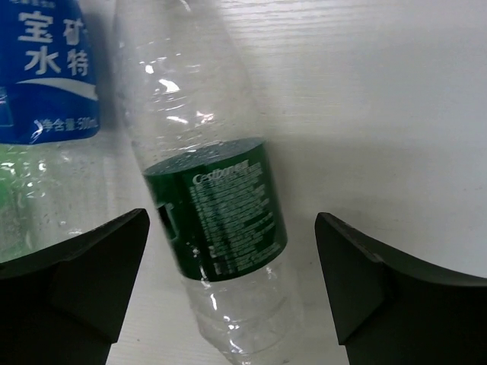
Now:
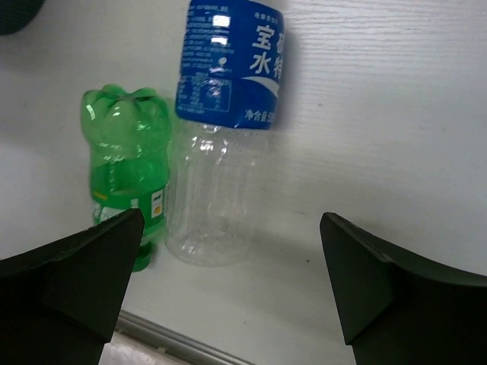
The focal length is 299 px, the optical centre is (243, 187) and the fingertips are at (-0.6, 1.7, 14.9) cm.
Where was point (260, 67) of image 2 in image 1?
[43, 66]
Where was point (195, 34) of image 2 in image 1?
out of view
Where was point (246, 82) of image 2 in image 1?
[27, 87]
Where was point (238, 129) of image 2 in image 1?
[39, 144]
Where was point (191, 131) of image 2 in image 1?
out of view
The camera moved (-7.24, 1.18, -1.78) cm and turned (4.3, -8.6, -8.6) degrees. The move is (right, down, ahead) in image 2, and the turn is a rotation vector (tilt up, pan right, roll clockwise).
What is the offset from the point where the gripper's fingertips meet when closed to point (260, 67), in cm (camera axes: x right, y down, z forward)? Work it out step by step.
In image 1: (43, 66)
Lens distortion: small
Without the rotation = (43, 66) rotated by (-4.3, 8.6, 8.6) degrees = (123, 77)
Disparity in x = 123 - 260 = -137 px
Pixels from centre = 123 - 243 = -120 px
Depth = (focal length · move right - pixels from centre · move ahead) / disparity = (299 · (-7.24) - (-120) · (-1.78)) / (-137) = (-2164.76 - 213.6) / (-137) = -2378.36 / (-137) = 17.4 cm
Right of the camera = (x - centre x) · depth / focal length = (260 - 243) · 17.4 / 299 = 1.0 cm
Down from the camera = (y - centre y) · depth / focal length = (67 - 187) · 17.4 / 299 = -7.0 cm
From the fingertips = (right, down, depth) - fingertips = (1.0, -7.0, 17.4) - (-0.6, 1.7, 14.9) = (1.6, -8.7, 2.5) cm
Between the fingers? no
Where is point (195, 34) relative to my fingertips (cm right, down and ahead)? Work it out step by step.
In image 1: out of view, so can't triangulate
Depth ≈ 16.7 cm
Right of the camera = (x - centre x) · depth / focal length = (195 - 243) · 16.7 / 299 = -2.7 cm
Down from the camera = (y - centre y) · depth / focal length = (34 - 187) · 16.7 / 299 = -8.5 cm
From the fingertips = (right, down, depth) - fingertips = (-2.7, -8.5, 16.7) - (-0.6, 1.7, 14.9) = (-2.1, -10.2, 1.8) cm
Between the fingers? no
